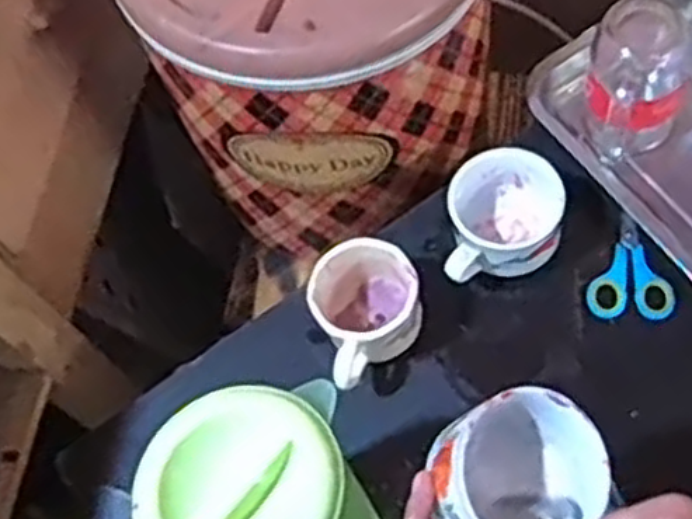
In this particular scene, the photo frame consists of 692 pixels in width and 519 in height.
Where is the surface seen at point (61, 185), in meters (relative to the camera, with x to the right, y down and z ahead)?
(-0.231, -0.061, 0.837)

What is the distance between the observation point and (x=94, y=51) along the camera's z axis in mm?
857

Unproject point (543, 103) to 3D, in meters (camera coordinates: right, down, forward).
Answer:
(0.167, -0.130, 0.779)

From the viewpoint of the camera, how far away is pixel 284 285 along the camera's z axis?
0.90 metres

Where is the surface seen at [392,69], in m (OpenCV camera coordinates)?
(0.035, -0.132, 0.665)

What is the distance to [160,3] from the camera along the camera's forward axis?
2.167 ft

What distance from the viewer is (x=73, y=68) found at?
82.3 cm

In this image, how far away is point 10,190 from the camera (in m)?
0.75

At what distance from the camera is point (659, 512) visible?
376 millimetres

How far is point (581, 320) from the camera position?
73.7cm

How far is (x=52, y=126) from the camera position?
31.44 inches

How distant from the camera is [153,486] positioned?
0.52 metres

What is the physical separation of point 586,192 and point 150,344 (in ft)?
1.65
